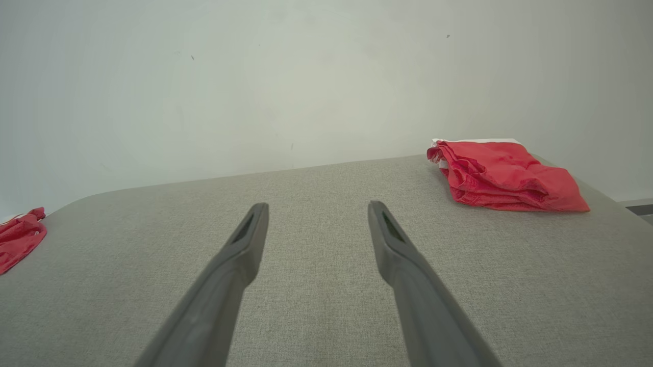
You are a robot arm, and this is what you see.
[INFO] far object the folded garment at (502, 175) vs the surface at (306, 79): The surface at (306, 79).
[INFO] estimated depth of the surface at (572, 219): 0.280 meters.
[INFO] the surface at (390, 186) distance from viewpoint: 0.382 meters.
[INFO] which nearer the surface at (76, 211) or the surface at (473, 218): The surface at (473, 218).
[INFO] sensor-to-surface at (341, 344) distance: 0.200 meters.
[INFO] depth to the surface at (287, 114): 0.616 meters.
